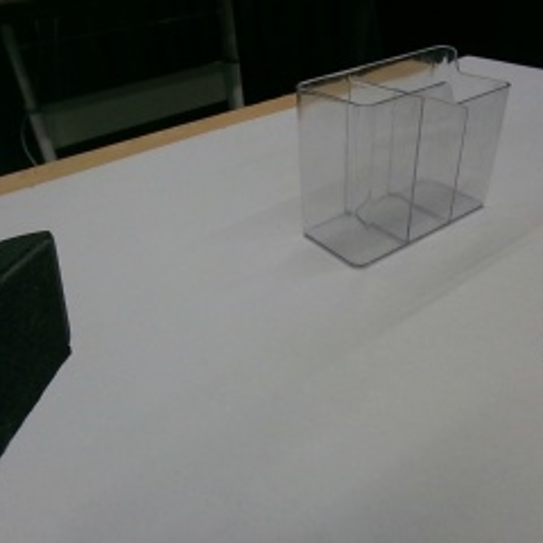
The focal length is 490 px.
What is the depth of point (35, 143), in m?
1.699
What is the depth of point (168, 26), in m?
2.023
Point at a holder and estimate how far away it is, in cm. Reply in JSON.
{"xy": [399, 118], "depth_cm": 26.3}
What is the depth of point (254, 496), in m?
0.192
